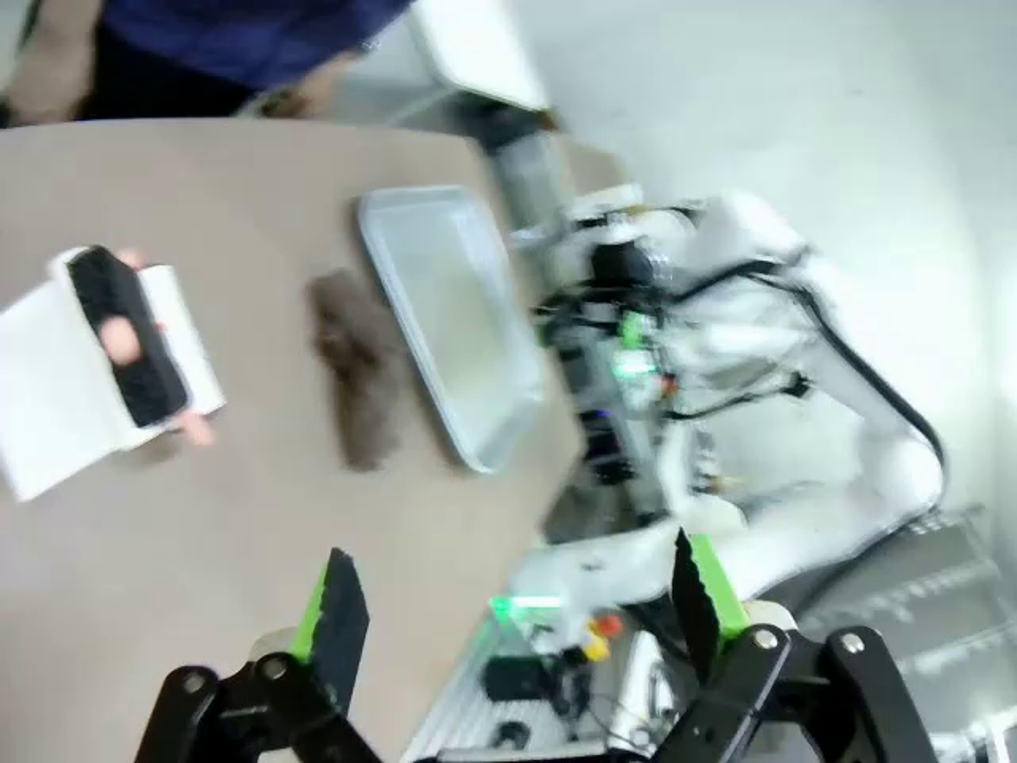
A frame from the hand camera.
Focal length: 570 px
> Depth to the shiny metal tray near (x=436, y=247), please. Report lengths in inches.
29.6 inches
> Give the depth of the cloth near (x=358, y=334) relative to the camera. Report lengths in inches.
20.9 inches
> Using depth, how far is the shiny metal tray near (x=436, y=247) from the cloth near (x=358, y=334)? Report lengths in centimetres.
26.9 centimetres
